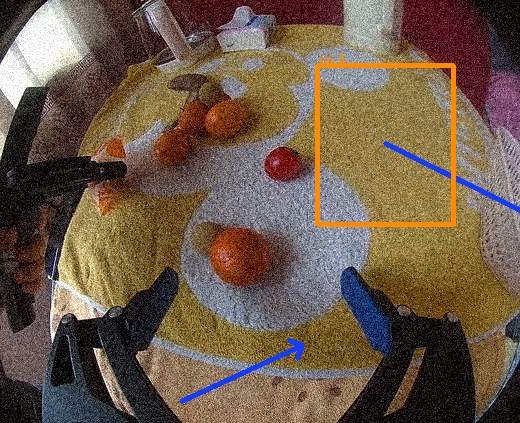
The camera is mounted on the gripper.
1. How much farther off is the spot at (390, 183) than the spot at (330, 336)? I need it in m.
0.035 metres
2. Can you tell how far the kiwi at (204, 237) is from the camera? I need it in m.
0.140 metres
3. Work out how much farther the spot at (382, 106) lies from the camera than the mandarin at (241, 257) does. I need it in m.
0.062 metres
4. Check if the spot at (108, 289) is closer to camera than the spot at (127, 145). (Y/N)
Y
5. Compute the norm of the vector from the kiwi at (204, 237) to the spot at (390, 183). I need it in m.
0.161 metres
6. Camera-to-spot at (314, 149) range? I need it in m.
0.174 metres
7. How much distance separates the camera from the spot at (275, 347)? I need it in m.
0.117 metres
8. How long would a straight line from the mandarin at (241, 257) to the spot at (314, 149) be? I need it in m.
0.119 metres
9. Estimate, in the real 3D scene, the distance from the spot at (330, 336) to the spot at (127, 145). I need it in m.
0.336 metres
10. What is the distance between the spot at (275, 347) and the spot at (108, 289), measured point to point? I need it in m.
0.176 metres
